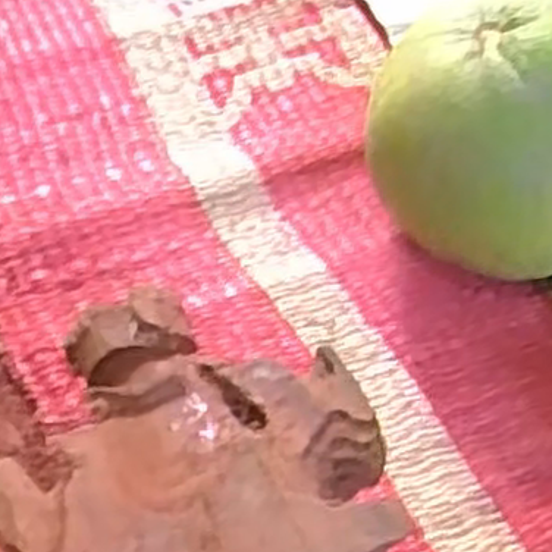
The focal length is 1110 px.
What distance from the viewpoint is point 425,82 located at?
1.593ft

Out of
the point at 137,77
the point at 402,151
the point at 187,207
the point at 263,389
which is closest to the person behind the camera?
the point at 263,389

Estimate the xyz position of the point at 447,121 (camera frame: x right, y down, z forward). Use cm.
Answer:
(7.2, -6.5, 47.2)

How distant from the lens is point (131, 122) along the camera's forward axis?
0.613 metres

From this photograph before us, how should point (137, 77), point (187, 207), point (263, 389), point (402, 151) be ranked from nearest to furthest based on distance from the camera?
point (263, 389) → point (402, 151) → point (187, 207) → point (137, 77)

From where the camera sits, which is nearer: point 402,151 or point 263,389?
point 263,389

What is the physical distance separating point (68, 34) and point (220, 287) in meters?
0.203

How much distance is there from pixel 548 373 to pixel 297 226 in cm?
14.4

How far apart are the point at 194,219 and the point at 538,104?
190mm

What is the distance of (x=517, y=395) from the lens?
51.5cm

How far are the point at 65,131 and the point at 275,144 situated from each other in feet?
0.381

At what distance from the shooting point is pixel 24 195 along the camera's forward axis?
574mm

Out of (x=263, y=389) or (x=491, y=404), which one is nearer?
(x=263, y=389)

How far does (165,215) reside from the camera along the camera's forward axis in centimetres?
57.1

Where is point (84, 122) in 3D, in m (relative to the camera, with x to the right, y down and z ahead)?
(-0.106, -0.085, 0.612)

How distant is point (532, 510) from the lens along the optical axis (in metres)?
0.481

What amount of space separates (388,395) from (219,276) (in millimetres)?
104

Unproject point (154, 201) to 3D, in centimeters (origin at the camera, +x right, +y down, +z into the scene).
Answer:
(-6.3, -3.8, 57.3)

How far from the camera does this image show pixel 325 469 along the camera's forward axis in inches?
16.22

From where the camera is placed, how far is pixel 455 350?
530mm

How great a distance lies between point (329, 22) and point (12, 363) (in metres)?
0.279

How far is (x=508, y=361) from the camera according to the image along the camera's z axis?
0.525 metres
